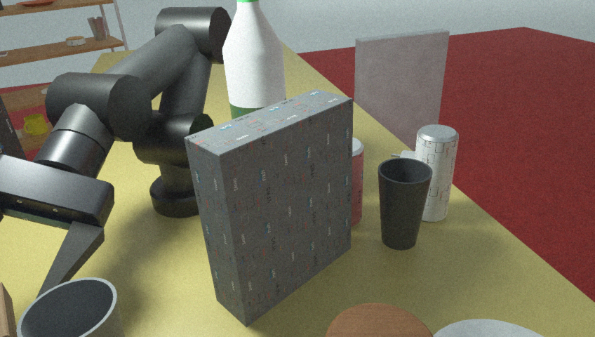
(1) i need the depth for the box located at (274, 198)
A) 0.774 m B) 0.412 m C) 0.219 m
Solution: B) 0.412 m
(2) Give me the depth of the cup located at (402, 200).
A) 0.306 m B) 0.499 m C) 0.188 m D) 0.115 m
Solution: B) 0.499 m
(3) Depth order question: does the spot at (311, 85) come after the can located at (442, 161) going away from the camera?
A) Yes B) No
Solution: A) Yes
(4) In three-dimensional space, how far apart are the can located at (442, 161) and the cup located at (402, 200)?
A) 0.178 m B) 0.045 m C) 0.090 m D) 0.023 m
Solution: C) 0.090 m
